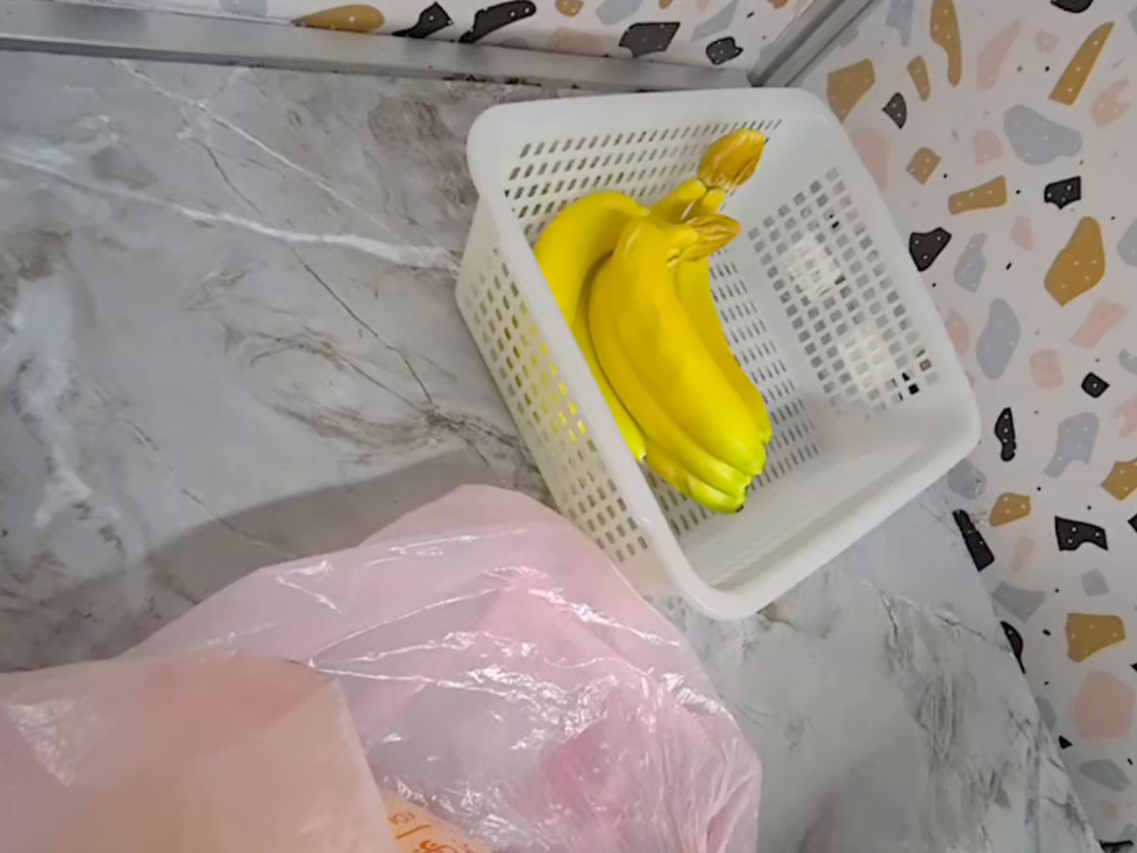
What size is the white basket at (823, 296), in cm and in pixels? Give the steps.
Actual size ≈ 26.4 cm
Edge pixels: (594, 99), (824, 563)
Size in the image = sqrt((824 - 594)^2 + (563 - 99)^2) = 518 px
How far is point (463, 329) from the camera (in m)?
0.523
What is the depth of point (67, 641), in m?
0.358
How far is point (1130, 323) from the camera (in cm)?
71.7
